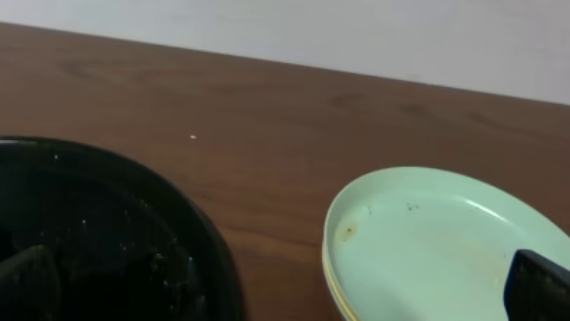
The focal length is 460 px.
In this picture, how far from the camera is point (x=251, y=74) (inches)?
22.2in
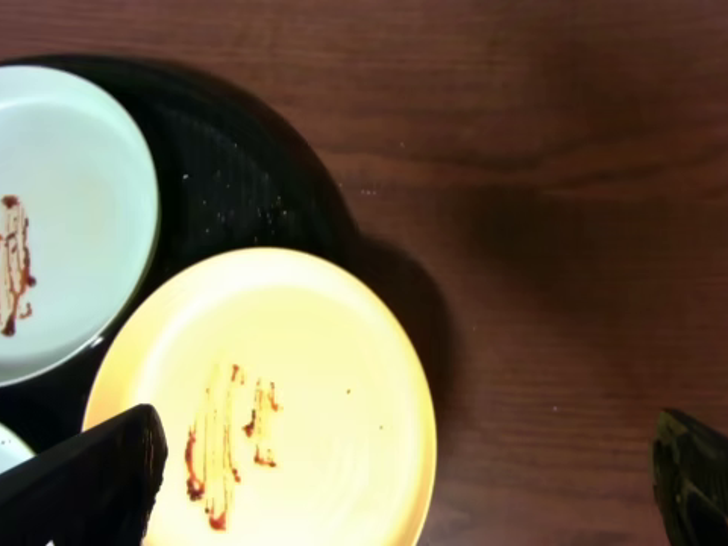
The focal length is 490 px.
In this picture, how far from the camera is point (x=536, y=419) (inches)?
10.1in
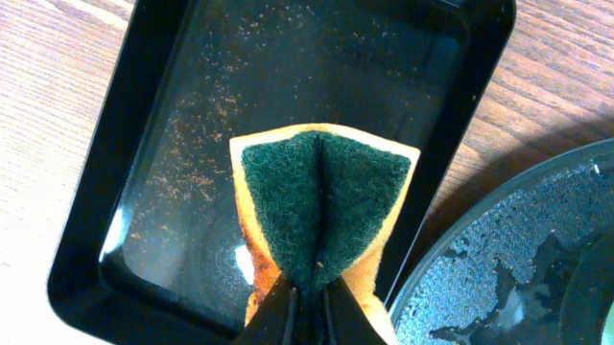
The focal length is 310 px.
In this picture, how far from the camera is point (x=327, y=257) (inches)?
3.2in
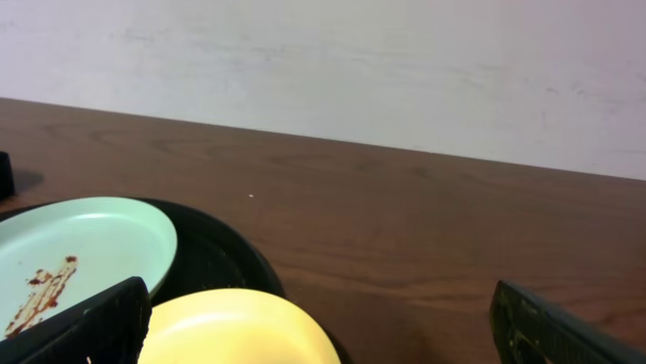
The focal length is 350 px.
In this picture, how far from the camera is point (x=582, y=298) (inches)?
13.4in
